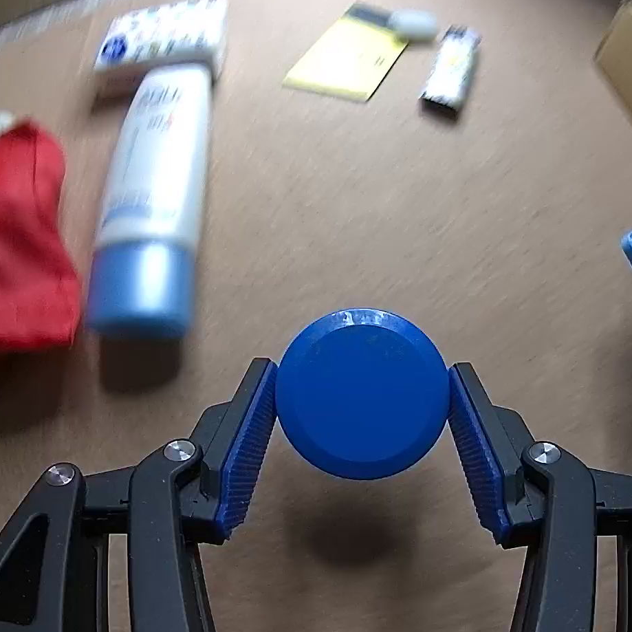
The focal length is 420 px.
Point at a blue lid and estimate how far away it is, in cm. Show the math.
Location: (361, 383)
Edges: (276, 394), (448, 394)
Size in pixels = 448 − 276 = 172 px
Physical size ≈ 4.6 cm
Distance = focal length × physical size ÷ size in pixels = 420 × 4.6 ÷ 172 = 11.2 cm
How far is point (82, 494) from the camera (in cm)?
6.0
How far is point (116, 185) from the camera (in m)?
0.176
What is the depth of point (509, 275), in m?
0.206
